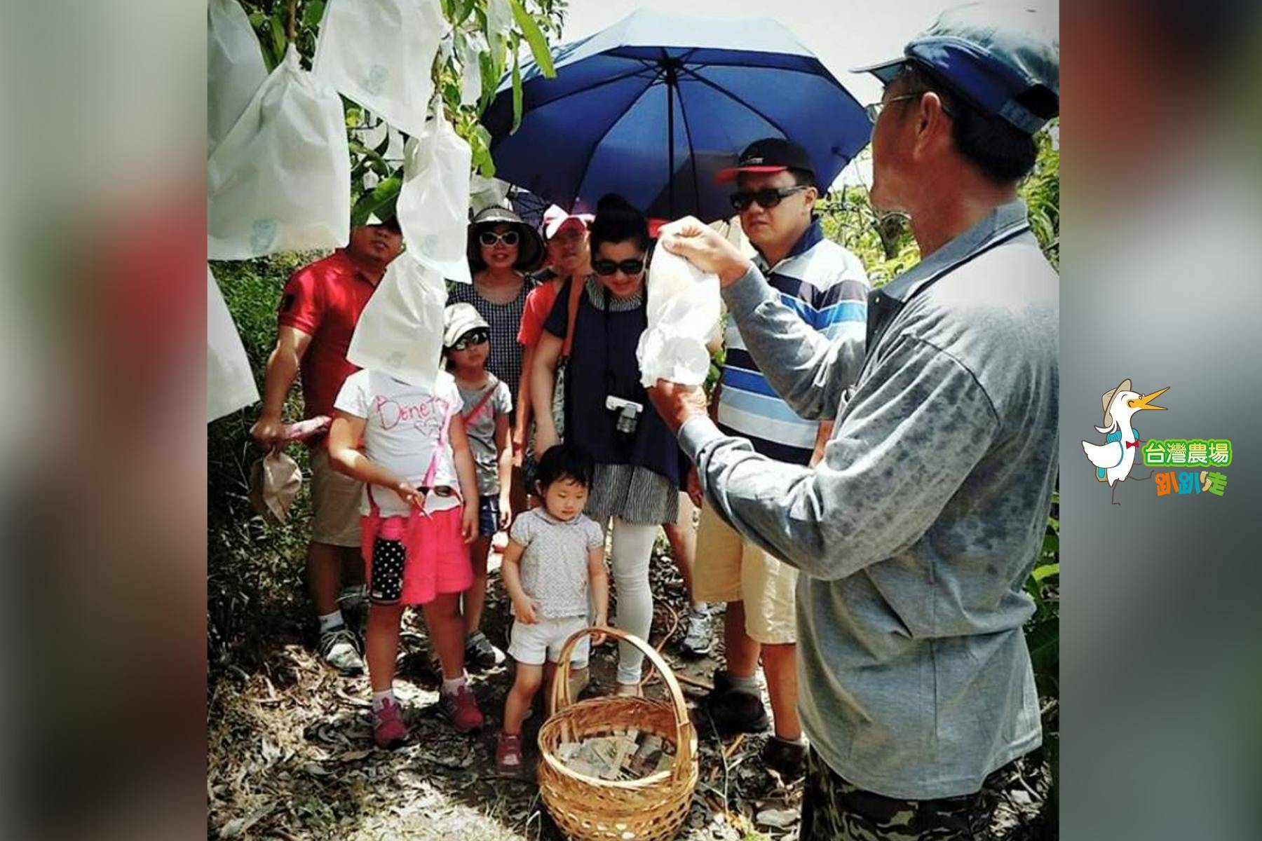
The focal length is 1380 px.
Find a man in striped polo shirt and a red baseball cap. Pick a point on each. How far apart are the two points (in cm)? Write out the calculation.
Man in striped polo shirt: at (774, 435), depth ≈ 370.4 cm
Red baseball cap: at (769, 159), depth ≈ 366.6 cm
Difference in the image plane ≈ 73.4 cm
Depth difference = 370.4 − 366.6 = 3.8 cm
Distance = √(difference in the image plane² + depth difference²) = √(73.4² + 3.8²) = 73.5 cm
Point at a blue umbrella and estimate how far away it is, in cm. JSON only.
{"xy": [672, 113], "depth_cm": 374.8}
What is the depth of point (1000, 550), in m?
2.778
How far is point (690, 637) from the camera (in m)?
4.074
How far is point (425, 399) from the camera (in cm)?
369.7
